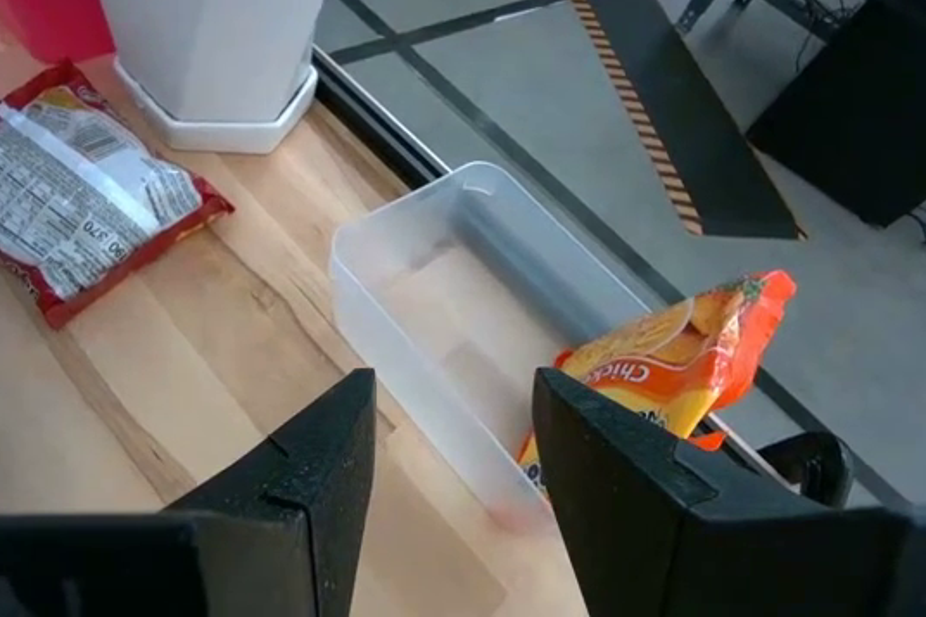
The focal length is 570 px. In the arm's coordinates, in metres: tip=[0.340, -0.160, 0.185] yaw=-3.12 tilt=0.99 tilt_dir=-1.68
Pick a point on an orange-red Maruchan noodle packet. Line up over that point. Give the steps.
Orange-red Maruchan noodle packet: pixel (672, 363)
Spot straight below the gripper: (358, 574)
Offset right in the image: about 0.123 m
Offset up in the image: about 0.072 m
Image right, in the arm's axes = (cos(yaw), sin(yaw)) = (cos(-3.12), sin(-3.12)) = (-1.000, -0.022)
Image up, in the arm's axes = (-sin(yaw), cos(yaw)) = (0.022, -1.000)
Move = offset right * image right + offset up * image up = 0.123 * (-1.000, -0.022) + 0.072 * (0.022, -1.000) = (-0.121, -0.075) m
New position = tip + move = (0.340, -0.160) + (-0.121, -0.075) = (0.219, -0.235) m
Length of the move = sqrt((-0.121)^2 + (-0.075)^2) = 0.142 m
Lined up before moving (within 0.02 m)? 0.142 >= 0.02, so no
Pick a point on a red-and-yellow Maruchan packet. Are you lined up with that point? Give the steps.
Red-and-yellow Maruchan packet: pixel (44, 182)
Spot straight below the gripper: (358, 574)
Offset right in the image: about -0.180 m
Offset up in the image: about 0.170 m
Image right, in the arm's axes = (cos(yaw), sin(yaw)) = (cos(-3.12), sin(-3.12)) = (-1.000, -0.022)
Image up, in the arm's axes = (-sin(yaw), cos(yaw)) = (0.022, -1.000)
Move = offset right * image right + offset up * image up = -0.180 * (-1.000, -0.022) + 0.170 * (0.022, -1.000) = (0.184, -0.166) m
New position = tip + move = (0.340, -0.160) + (0.184, -0.166) = (0.524, -0.326) m
Length of the move = sqrt(0.184^2 + (-0.166)^2) = 0.248 m
Lined up (within 0.02 m)? 0.248 >= 0.02, so no
